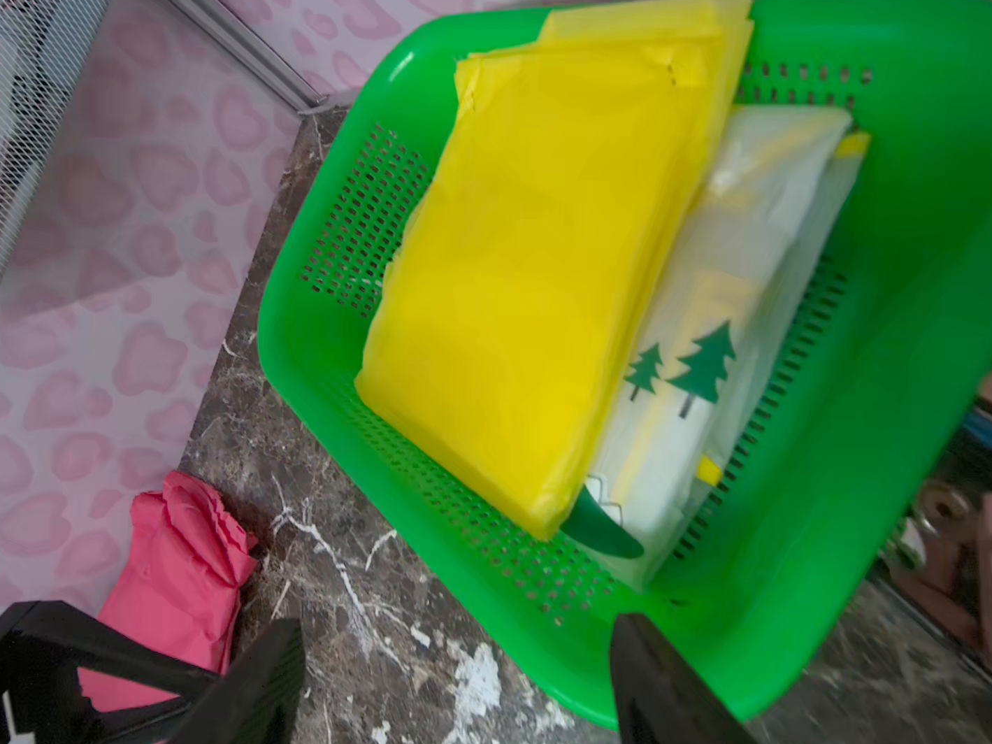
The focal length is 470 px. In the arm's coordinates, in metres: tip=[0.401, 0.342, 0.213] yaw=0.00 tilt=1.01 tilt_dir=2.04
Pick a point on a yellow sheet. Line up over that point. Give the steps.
Yellow sheet: pixel (548, 215)
Going straight down, the gripper lands at: (659, 613)
Offset right in the picture ≈ -0.012 m
Offset up in the picture ≈ 0.179 m
Picture right, in the arm's axes = (cos(yaw), sin(yaw)) = (cos(0.00), sin(0.00)) = (1.000, 0.000)
Picture up, in the arm's axes = (-sin(yaw), cos(yaw)) = (0.000, 1.000)
Move = offset right × picture right + offset up × picture up = -0.012 × (1.000, 0.000) + 0.179 × (0.000, 1.000) = (-0.012, 0.179) m
New position = tip + move = (0.401, 0.342) + (-0.012, 0.179) = (0.389, 0.521) m
Distance to move = √((-0.012)² + 0.179²) = 0.179 m
Lined up before moving (within 0.02 m)? 0.179 ≥ 0.02, so no
